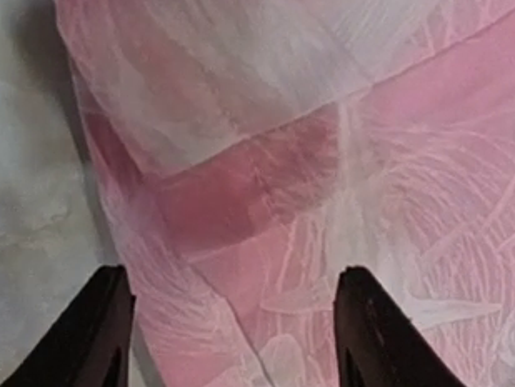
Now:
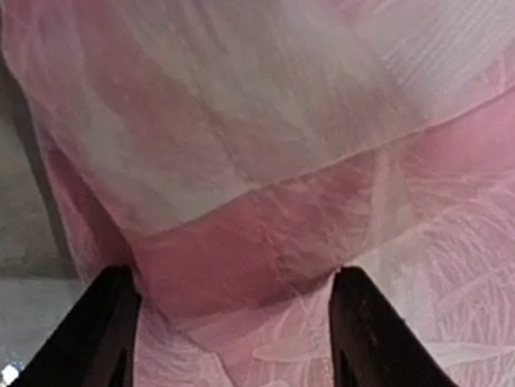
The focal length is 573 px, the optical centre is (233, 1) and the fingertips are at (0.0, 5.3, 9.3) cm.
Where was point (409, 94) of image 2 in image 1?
[356, 55]
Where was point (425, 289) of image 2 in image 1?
[407, 244]
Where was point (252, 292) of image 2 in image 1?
[250, 227]
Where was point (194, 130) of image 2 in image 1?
[195, 87]
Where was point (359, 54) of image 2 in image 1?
[312, 24]
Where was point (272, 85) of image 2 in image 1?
[250, 50]
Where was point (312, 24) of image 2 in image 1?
[274, 2]
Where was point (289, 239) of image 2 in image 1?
[275, 180]
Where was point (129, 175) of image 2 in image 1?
[149, 125]
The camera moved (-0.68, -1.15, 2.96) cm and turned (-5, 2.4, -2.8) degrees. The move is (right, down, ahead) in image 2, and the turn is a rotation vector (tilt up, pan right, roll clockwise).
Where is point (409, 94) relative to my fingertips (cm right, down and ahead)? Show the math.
Match in image 1: (356, 55)
Lens distortion: small
Without the rotation = (356, 55) rotated by (5, -2.4, 2.8) degrees = (329, 10)
Shift in y = 10 - 94 = -84 px
Pixels from centre = 10 - 1 = 9 px
Depth = (focal length * move down - pixels from centre * move ahead) / shift = (573 * (-1.15) - 9 * 2.96) / (-84) = (-658.95 - 26.64) / (-84) = -685.59 / (-84) = 8.2 cm
Right of the camera = (x - centre x) * depth / focal length = (409 - 233) * 8.2 / 573 = 2.5 cm
Down from the camera = (y - centre y) * depth / focal length = (94 - 1) * 8.2 / 573 = 1.3 cm
Offset = (right, down, depth) - fingertips = (2.5, 1.3, 8.2) - (0.0, 5.3, 9.3) = (2.5, -4.0, -1.1) cm
Between the fingers? no
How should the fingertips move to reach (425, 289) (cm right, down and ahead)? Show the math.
Match in image 1: (407, 244)
Lens distortion: too large to triangulate
Estimated depth: about 10.9 cm
Right of the camera: about 4.2 cm
Down from the camera: about 6.2 cm
Offset = (right, down, depth) - fingertips = (4.2, 6.2, 10.9) - (0.0, 5.3, 9.3) = (4.2, 0.9, 1.6) cm
Between the fingers? maybe
